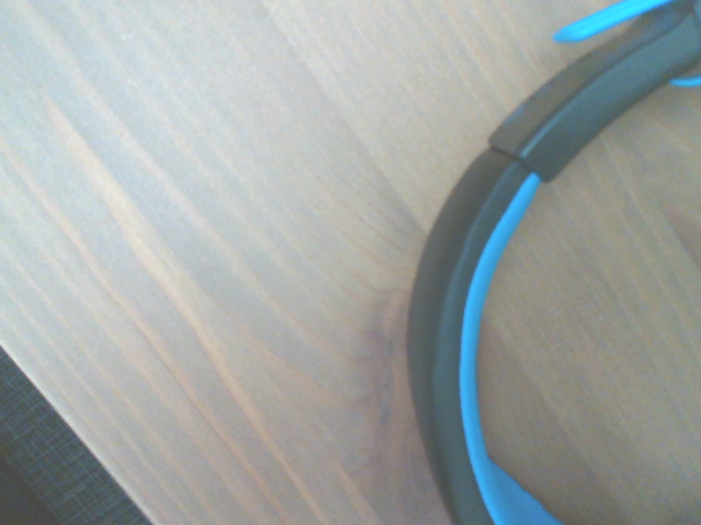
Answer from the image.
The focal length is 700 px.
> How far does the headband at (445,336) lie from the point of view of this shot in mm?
About 127 mm.
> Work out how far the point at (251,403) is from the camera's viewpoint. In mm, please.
Depth: 157 mm.
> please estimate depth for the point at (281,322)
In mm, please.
Maybe 155 mm.
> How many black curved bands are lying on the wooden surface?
There is one black curved band on the wooden surface.
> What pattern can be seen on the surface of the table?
The table has a streaky wood grain pattern.
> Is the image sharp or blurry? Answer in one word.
Blurry
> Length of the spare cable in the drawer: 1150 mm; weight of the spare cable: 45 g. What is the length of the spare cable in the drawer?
1150 mm
